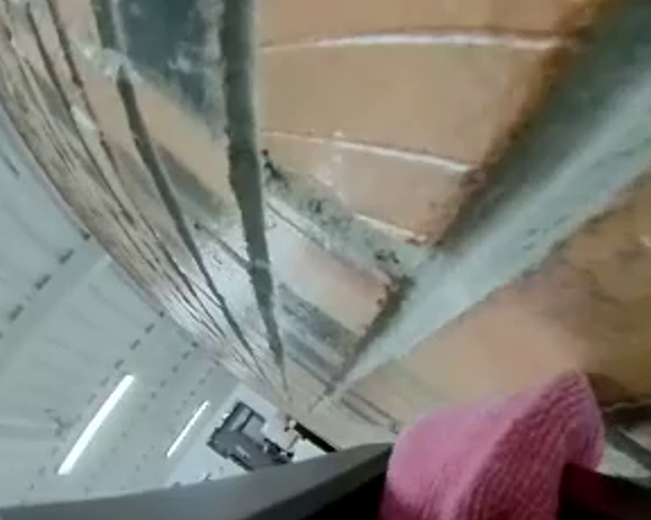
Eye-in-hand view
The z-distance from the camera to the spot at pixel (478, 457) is sixty-nine millimetres.
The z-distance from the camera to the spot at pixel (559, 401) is sixty-nine millimetres.
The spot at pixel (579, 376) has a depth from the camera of seventy millimetres.
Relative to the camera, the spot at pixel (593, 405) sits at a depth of sixty-nine millimetres.
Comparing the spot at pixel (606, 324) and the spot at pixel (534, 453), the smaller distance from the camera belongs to the spot at pixel (606, 324).
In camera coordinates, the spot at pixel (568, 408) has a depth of sixty-eight millimetres.
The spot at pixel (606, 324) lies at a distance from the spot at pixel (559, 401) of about forty millimetres.
